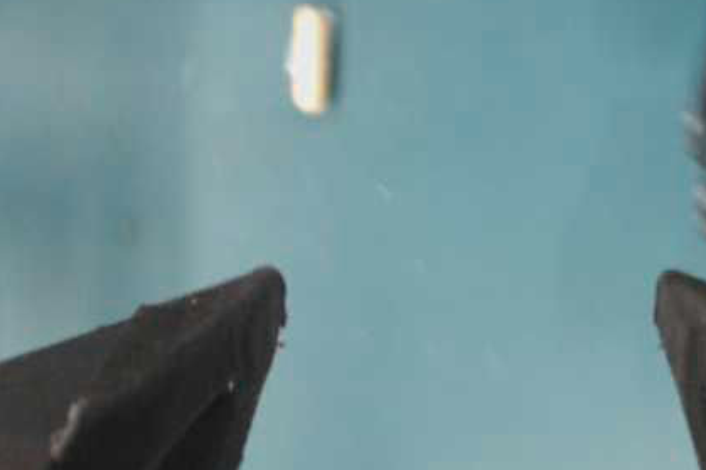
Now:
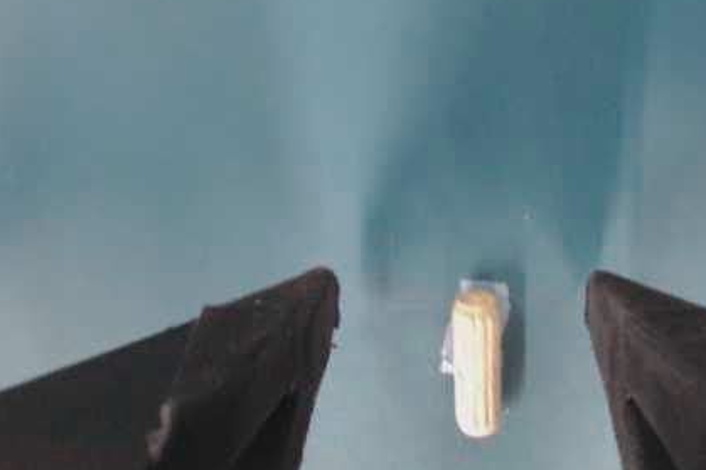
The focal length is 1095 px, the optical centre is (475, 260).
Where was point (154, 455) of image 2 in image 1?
on the gripper
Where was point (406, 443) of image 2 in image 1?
[262, 129]
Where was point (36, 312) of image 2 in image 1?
[20, 11]
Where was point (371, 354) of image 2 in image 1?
[244, 58]
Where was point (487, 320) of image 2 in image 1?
[322, 24]
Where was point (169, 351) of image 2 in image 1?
on the gripper
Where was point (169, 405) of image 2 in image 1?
on the gripper
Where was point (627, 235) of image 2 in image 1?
out of view
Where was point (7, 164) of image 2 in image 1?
out of view
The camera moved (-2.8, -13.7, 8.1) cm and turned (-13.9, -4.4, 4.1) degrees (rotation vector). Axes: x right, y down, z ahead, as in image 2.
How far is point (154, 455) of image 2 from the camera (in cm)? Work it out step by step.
In image 1: it moves with the camera, so can't triangulate
Depth ≈ 8.8 cm
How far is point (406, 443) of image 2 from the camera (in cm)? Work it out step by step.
In image 1: (262, 129)
Lens distortion: small
Corrected for the turn = (262, 129) rotated by (13.9, 4.4, -4.1) degrees = (319, -137)
Disparity in y = -137 − 443 = -580 px
Pixels from centre = -137 − 260 = -397 px
Depth = (focal length × move down − pixels from centre × move ahead) / disparity = (1095 × (-13.7) − (-397) × 8.1) / (-580) = (-15001.5 − (-3215.7)) / (-580) = -11785.8 / (-580) = 20.3 cm
